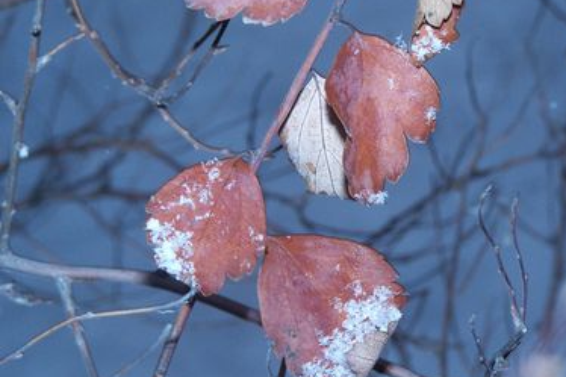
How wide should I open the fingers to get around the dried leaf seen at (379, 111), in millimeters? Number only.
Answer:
14
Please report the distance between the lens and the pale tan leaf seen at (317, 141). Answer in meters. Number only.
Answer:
0.234
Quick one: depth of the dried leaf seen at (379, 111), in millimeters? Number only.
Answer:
221
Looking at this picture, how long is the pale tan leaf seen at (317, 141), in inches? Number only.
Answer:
0.7
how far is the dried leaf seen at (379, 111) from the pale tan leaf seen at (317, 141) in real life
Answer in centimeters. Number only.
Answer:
1.6
